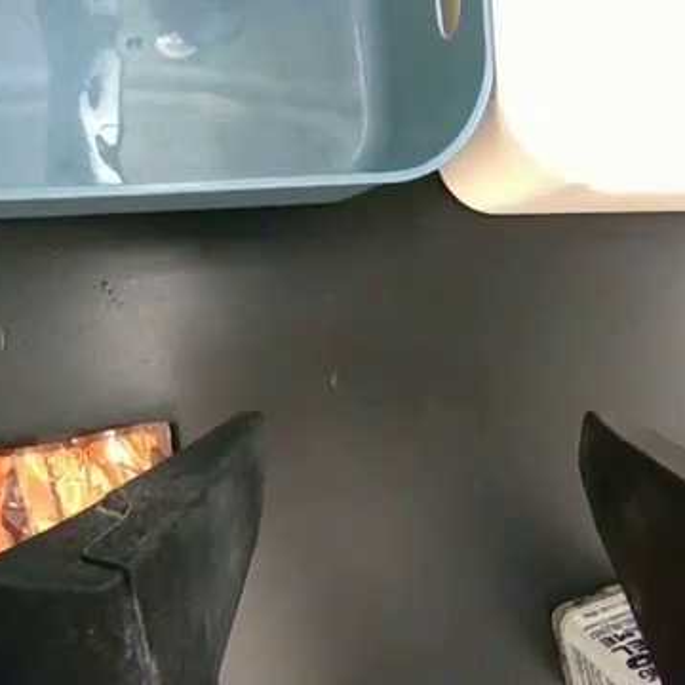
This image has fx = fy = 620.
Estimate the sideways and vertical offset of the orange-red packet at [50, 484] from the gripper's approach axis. Left: 11.7 centimetres and down: 5.8 centimetres
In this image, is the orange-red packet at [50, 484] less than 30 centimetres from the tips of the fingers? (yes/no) Yes
